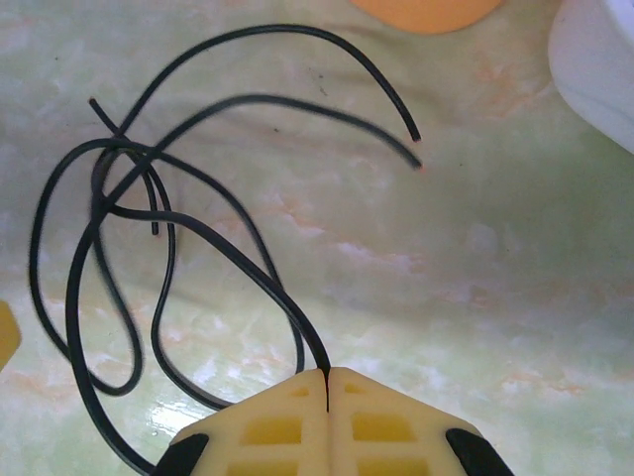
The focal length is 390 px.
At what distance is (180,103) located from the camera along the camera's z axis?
203mm

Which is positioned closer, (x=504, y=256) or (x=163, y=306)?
(x=504, y=256)

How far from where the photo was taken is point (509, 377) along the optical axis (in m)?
0.167

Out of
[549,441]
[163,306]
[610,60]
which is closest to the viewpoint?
[610,60]

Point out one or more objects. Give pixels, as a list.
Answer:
- black cable (239, 264)

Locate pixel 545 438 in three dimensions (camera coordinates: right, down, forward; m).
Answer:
(0.096, 0.085, 0.163)

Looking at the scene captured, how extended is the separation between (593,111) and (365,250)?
0.112m

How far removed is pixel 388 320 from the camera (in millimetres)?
177

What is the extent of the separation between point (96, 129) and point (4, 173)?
6.0cm

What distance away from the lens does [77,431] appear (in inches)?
7.60

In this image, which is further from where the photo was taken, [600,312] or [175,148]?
[175,148]

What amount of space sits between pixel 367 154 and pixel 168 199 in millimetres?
103

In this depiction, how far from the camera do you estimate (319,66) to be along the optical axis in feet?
0.635

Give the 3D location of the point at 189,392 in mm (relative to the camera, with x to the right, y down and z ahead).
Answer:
(-63, 74, 186)

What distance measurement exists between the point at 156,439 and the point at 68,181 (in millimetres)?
142

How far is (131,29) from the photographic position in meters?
0.211

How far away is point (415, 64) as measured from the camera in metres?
0.187

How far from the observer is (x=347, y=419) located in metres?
0.068
